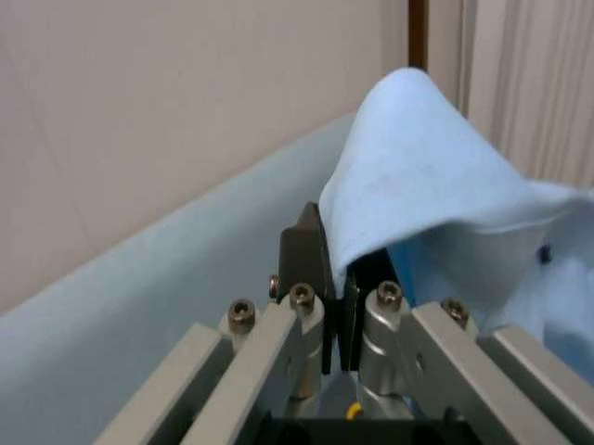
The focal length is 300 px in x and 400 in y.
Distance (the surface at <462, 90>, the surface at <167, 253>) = 93.6 cm.
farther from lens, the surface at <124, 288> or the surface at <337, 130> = The surface at <337, 130>.
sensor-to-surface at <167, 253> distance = 44.6 cm.
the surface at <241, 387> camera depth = 6.5 cm.
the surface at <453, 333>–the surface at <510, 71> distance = 98.4 cm.
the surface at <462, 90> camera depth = 93.1 cm.
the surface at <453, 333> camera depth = 7.5 cm.
